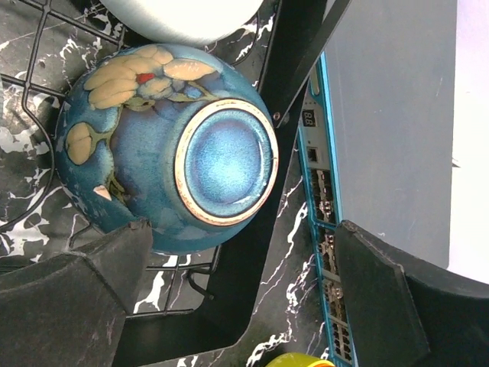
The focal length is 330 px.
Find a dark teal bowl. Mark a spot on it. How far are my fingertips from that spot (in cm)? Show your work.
Where the fingertips would meet: pixel (240, 226), depth ≈ 14.9 cm
Dark teal bowl: pixel (171, 145), depth ≈ 13.8 cm
Ahead = object depth − fingertip depth = 13.8 − 14.9 = -1.1 cm
Right of the fingertips ≈ -2.8 cm
Down from the fingertips ≈ -3.5 cm
Straight-line distance = √(ahead² + right² + down²) = √((-1.1)² + (-2.8)² + (-3.5)²) = 4.6 cm
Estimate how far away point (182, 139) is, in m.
0.138
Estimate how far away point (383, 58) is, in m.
0.328
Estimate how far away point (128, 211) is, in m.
0.147
